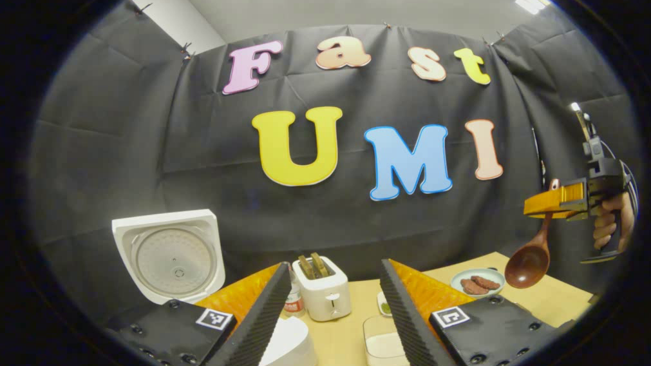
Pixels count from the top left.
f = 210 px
the small bottle at column 293, row 302-point column 451, row 203 closer to camera	the small bottle at column 293, row 302
larger camera distance point column 454, row 233 or the white toaster at column 323, row 289	point column 454, row 233
point column 250, row 313 depth	7.9 centimetres
distance camera to point column 319, row 285	51.4 centimetres
point column 201, row 245 or point column 276, row 208 farther away	point column 276, row 208
viewer distance to point column 396, row 49	74.9 centimetres
